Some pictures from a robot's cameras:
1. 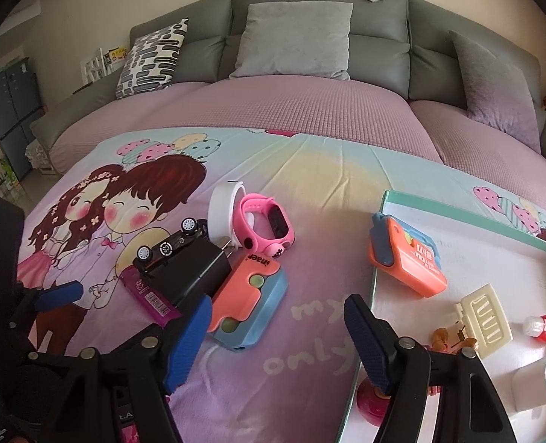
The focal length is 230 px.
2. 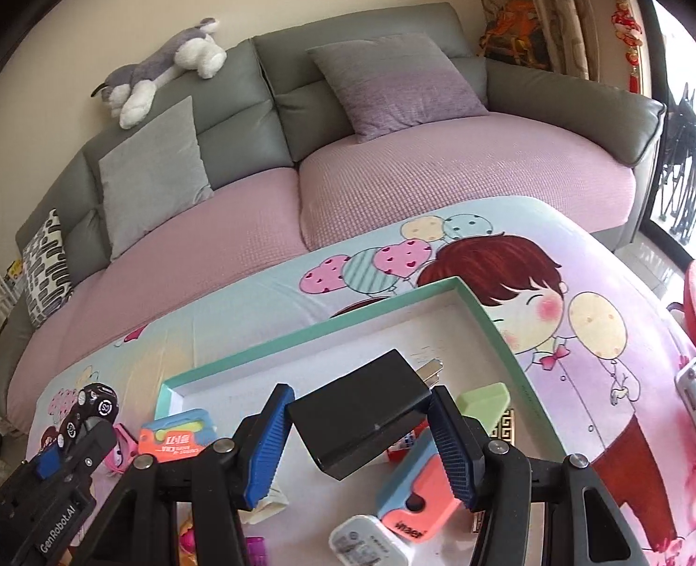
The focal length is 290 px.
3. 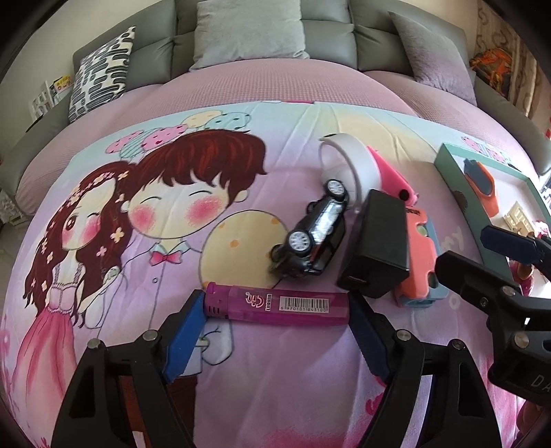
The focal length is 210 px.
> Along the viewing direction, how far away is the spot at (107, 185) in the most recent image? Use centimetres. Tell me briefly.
17.1 centimetres from the camera.
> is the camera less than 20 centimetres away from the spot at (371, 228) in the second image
no
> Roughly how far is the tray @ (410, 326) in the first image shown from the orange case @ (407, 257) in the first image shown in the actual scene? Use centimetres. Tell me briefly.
Straight line: 5.6 centimetres.
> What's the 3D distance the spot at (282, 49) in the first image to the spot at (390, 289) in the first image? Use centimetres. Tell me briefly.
I get 76.6 centimetres.
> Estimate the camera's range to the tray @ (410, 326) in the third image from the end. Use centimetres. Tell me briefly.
The depth is 13.0 centimetres.
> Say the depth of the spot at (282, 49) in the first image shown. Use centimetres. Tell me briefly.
The depth is 60.3 centimetres.
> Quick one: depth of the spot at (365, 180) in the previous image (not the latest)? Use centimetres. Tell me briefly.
I'd say 47.8 centimetres.
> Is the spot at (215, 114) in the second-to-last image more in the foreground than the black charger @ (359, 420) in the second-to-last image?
no
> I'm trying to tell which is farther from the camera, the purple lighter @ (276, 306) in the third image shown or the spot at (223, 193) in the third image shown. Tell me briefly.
Probably the spot at (223, 193) in the third image shown.
